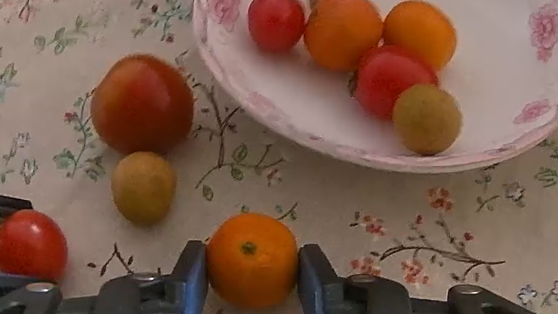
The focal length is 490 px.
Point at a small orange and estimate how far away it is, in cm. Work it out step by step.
Position in the image: (252, 261)
Opposite edges: (252, 213), (252, 309)
Size in pixels = 309 - 213 = 96 px
True size ~ 2.9 cm
Depth = focal length * true size / size in pixels = 490 * 2.9 / 96 = 14.8 cm
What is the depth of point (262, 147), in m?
0.208
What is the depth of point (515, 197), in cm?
18.1
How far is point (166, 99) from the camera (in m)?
0.188
